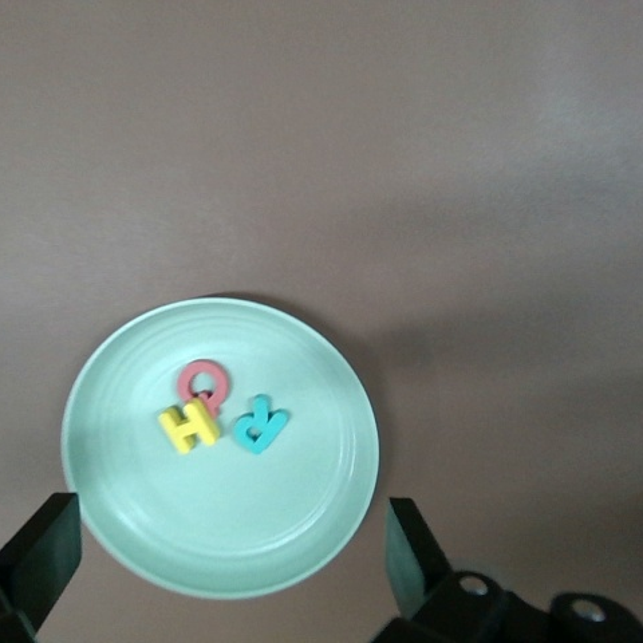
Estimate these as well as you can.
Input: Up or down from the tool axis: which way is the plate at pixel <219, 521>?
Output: down
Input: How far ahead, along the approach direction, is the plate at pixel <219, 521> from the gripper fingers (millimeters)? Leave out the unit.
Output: 183
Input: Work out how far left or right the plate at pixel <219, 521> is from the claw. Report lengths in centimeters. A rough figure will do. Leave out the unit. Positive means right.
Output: -2
